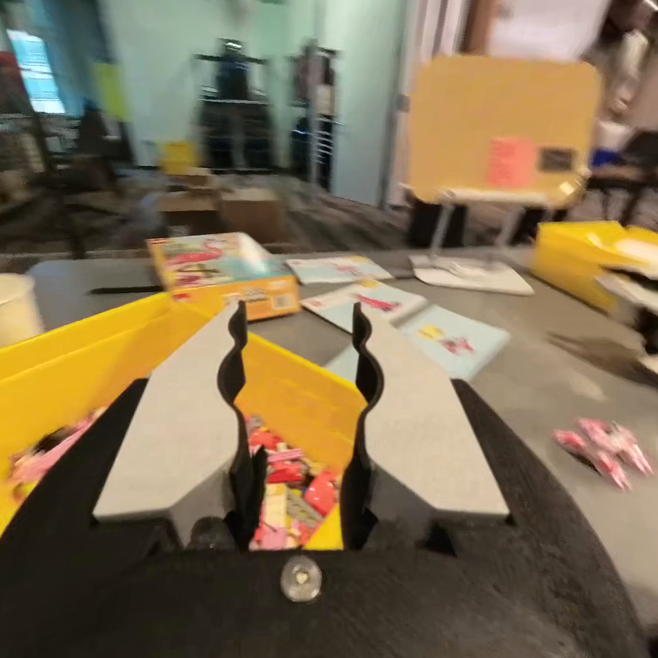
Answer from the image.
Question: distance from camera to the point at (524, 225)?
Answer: 9.8 ft

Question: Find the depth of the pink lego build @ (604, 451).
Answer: 1.2 ft

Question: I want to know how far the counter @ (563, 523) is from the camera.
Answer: 0.2 ft

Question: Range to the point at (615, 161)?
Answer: 7.8 ft

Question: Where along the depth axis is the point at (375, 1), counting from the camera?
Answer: 12.7 ft

